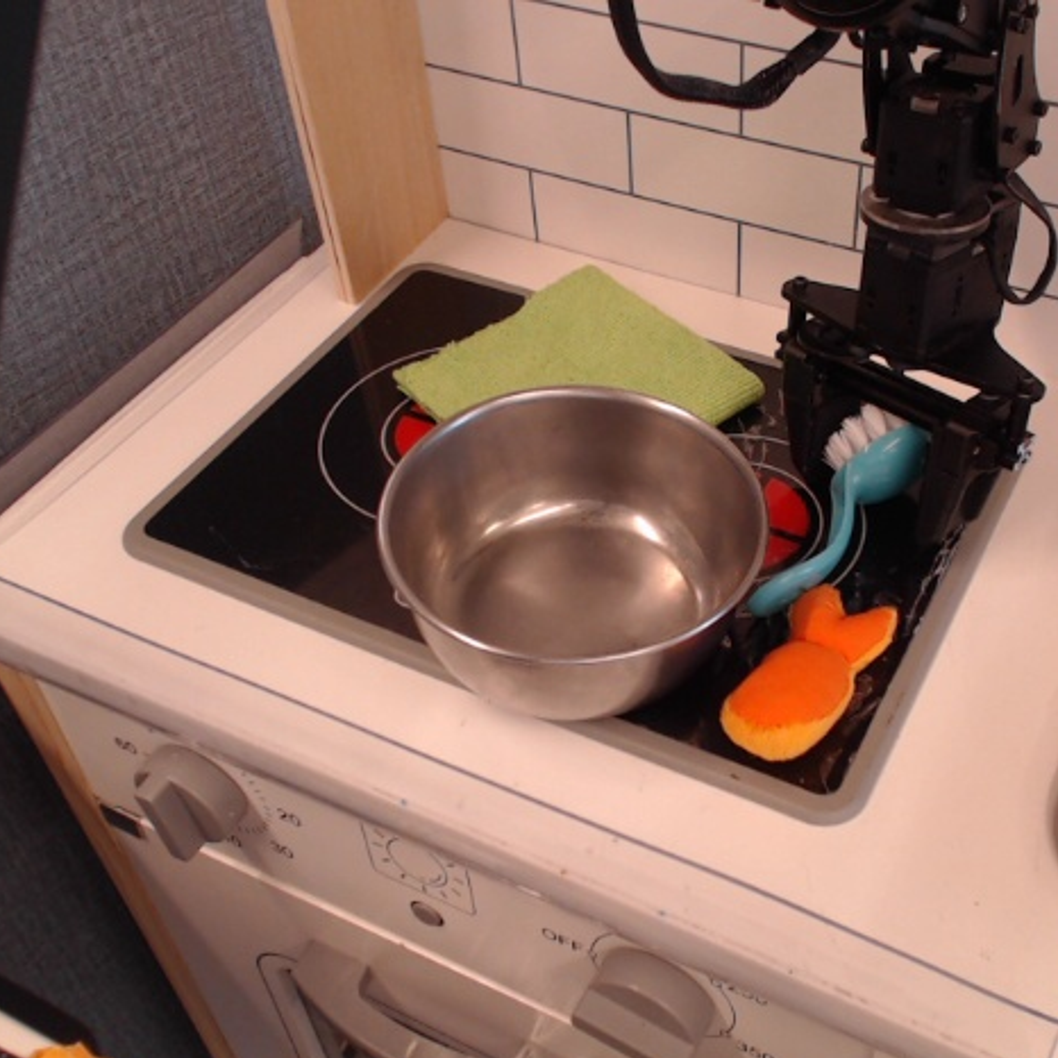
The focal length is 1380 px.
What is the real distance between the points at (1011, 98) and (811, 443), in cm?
14.2
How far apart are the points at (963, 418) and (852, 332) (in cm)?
4.8
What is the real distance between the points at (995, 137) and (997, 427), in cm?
9.2
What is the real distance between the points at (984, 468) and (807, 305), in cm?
8.2
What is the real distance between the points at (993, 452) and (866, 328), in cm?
5.8
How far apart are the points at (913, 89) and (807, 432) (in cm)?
12.6
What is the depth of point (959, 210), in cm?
41.0
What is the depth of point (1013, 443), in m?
0.433
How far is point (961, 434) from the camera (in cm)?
43.4
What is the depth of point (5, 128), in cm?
14.6
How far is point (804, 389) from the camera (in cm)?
47.6
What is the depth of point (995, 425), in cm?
43.8
